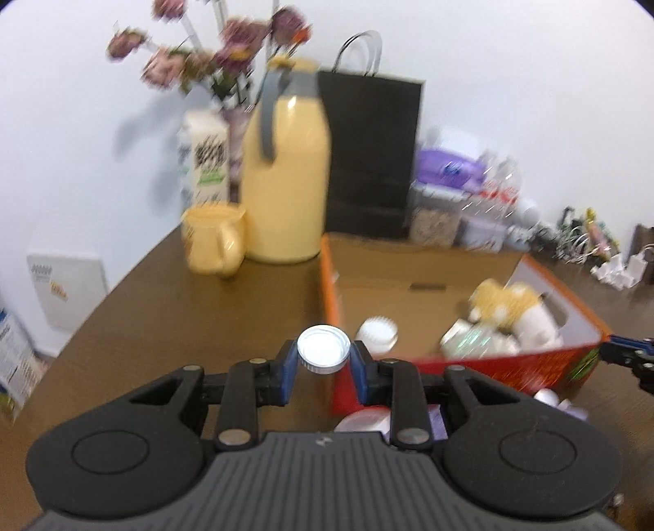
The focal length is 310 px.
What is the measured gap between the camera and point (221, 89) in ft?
1.501

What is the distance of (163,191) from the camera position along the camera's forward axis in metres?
0.660

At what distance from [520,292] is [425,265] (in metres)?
0.142

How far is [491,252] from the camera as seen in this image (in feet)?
1.364

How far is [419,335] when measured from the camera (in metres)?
0.339

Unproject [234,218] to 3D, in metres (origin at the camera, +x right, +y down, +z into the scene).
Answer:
(-0.137, -0.084, 0.445)

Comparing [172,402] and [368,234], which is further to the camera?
[368,234]

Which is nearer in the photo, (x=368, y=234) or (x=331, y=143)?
(x=331, y=143)

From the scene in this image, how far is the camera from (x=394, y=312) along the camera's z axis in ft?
1.237

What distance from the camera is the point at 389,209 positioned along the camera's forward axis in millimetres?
582

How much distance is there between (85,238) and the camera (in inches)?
27.59

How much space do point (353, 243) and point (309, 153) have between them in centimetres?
14.4

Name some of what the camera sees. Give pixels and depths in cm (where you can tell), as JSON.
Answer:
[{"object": "white ridged lid", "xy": [378, 333], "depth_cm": 30.7}, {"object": "orange cardboard box", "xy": [329, 294], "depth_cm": 26.2}, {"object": "small white round cap", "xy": [324, 348]}, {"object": "yellow jug", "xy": [286, 180], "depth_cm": 41.5}]

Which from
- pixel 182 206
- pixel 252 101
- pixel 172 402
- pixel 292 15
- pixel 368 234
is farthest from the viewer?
pixel 368 234

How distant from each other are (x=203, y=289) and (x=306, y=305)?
14.0cm

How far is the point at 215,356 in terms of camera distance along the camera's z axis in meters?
0.280

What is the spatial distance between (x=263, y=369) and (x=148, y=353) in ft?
0.759

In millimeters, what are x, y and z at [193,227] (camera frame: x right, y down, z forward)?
(-181, -63, 391)
